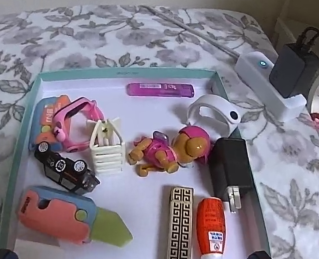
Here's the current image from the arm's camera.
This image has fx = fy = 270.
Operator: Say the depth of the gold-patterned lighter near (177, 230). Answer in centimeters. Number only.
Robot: 22.0
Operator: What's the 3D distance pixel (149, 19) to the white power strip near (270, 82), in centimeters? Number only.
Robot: 25.6
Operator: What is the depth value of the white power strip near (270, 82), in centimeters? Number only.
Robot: 34.8
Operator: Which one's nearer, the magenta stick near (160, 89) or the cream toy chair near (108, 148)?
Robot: cream toy chair
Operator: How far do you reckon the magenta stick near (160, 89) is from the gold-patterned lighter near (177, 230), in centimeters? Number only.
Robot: 18.0
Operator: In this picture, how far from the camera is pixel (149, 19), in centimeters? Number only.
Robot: 48.2
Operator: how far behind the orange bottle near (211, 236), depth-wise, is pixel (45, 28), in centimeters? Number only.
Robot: 23.0
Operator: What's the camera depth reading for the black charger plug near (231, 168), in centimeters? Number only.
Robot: 24.0
